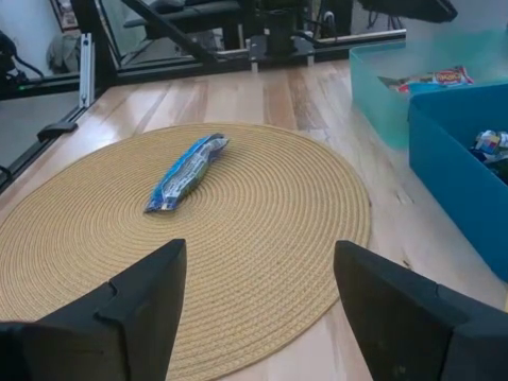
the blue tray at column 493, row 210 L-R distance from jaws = 16 cm to the right
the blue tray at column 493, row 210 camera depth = 22 cm
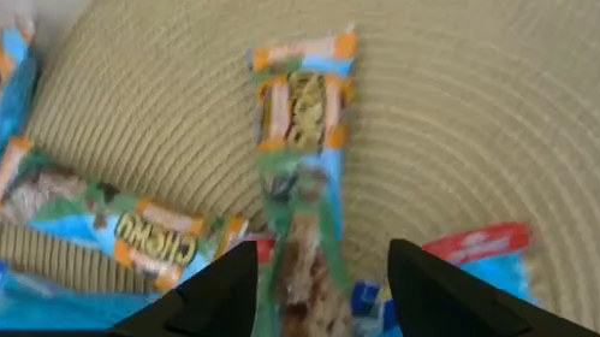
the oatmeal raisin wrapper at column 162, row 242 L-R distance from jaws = 6 cm to the left
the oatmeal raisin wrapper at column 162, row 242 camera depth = 15 cm
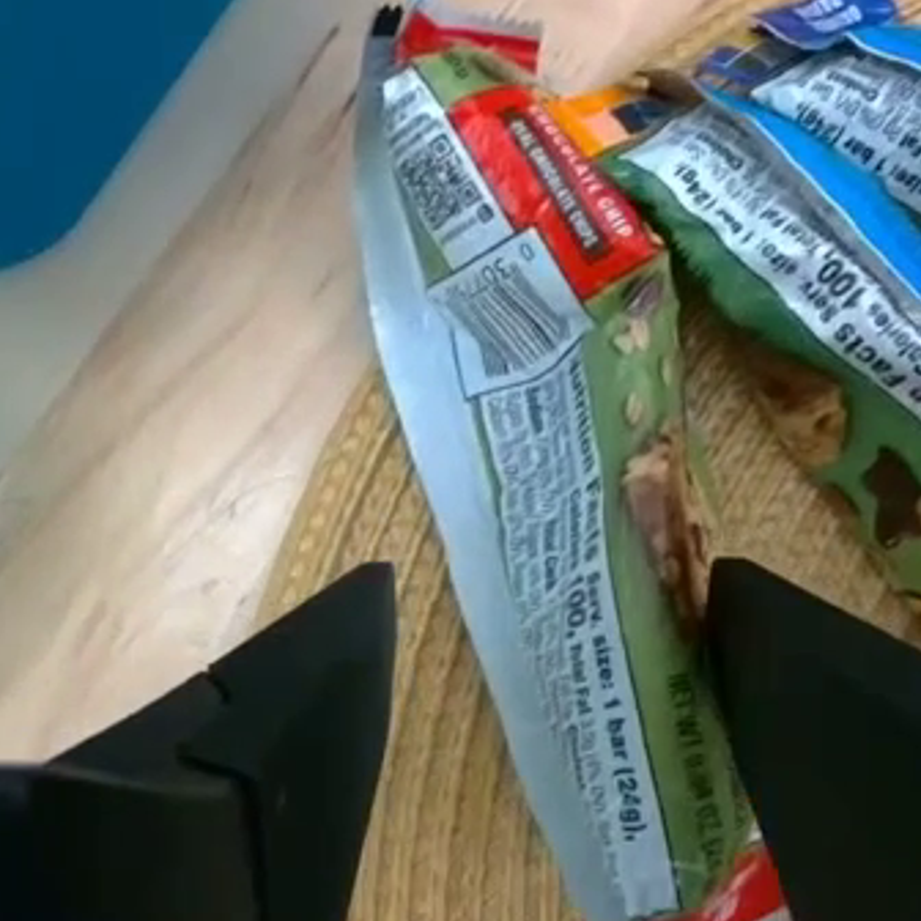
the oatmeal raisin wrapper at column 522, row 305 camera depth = 12 cm
